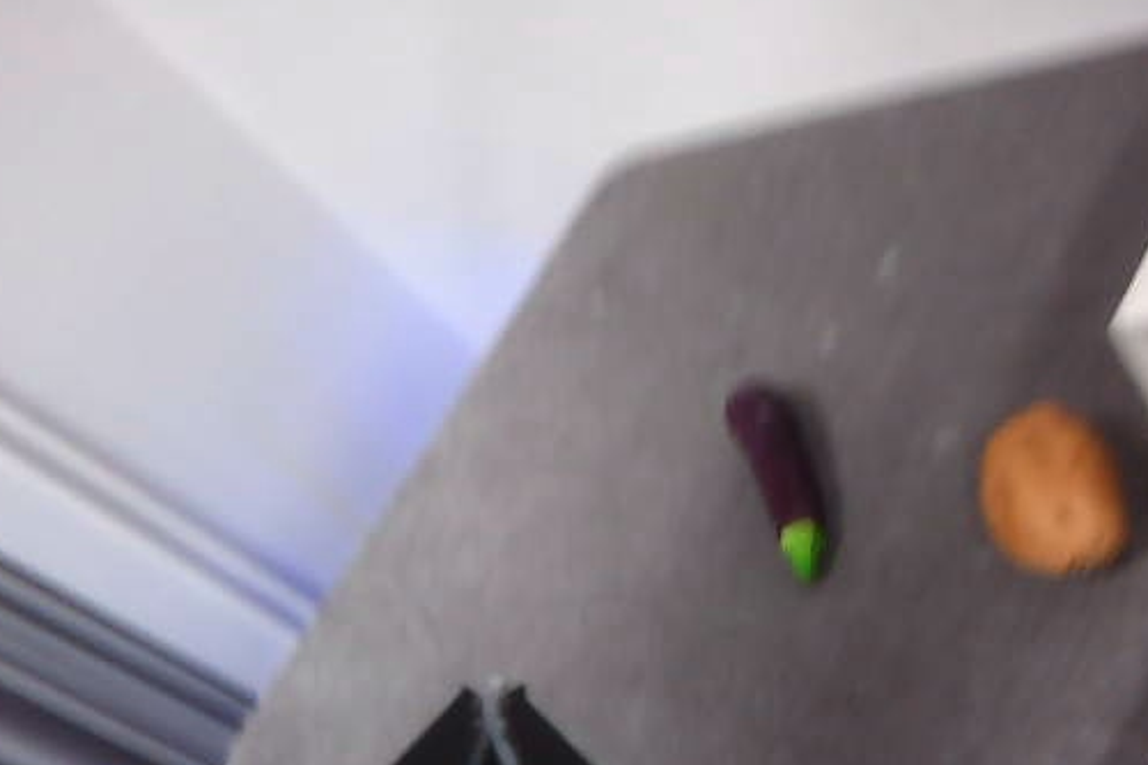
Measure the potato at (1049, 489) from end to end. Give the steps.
Actual size ≈ 9.1 cm
Edges: (1031, 404), (1068, 572)
Size in pixels = √((1068 - 1031)² + (572 - 404)²) = 172 px
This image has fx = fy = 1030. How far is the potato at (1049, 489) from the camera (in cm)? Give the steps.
Depth = focal length · actual size / size in pixels = 1030 · 9.1 / 172 = 54.5 cm
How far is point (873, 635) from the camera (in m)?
0.584
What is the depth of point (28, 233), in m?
1.218
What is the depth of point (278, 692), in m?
0.960
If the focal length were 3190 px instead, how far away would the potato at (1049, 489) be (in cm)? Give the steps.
Depth = focal length · actual size / size in pixels = 3190 · 9.1 / 172 = 168.8 cm
